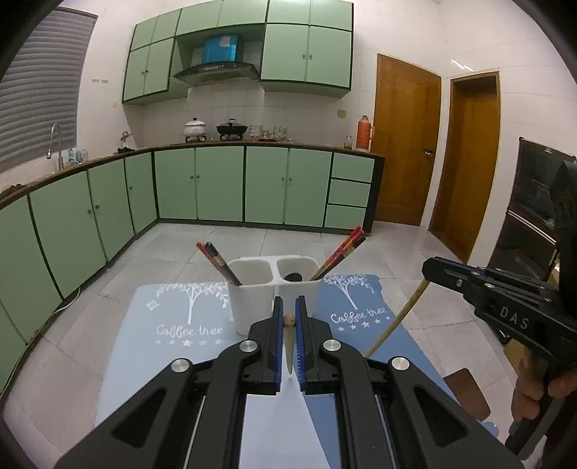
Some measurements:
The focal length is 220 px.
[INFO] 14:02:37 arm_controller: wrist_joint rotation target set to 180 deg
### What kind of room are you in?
A kitchen with green cabinets

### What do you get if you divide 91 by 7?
Dividing 91 by 7 gives 13.

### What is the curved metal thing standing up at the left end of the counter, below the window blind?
It looks like a kitchen faucet.

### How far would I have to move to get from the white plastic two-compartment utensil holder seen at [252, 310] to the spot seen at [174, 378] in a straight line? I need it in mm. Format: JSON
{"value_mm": 291}

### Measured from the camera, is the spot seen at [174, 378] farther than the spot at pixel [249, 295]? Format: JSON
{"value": false}

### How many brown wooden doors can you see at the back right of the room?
There are two brown wooden doors.

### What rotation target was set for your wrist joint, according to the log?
The wrist joint's rotation target was set to 180 degrees.

